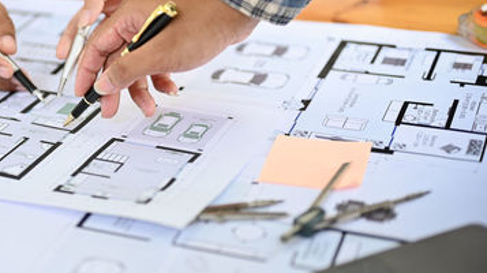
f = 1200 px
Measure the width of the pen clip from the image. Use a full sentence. To fit around the pen clip, the fingers should spread 0.5 centimeters.
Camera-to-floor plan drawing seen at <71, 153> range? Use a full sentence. The estimated depth of the floor plan drawing seen at <71, 153> from the camera is 92.0 centimeters.
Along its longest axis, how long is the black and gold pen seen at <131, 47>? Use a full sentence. Lengthwise, the black and gold pen seen at <131, 47> comes in at around 12.3 centimeters.
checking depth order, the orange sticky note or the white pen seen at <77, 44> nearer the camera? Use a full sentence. Of the orange sticky note and the white pen seen at <77, 44>, nearest the camera position is the orange sticky note.
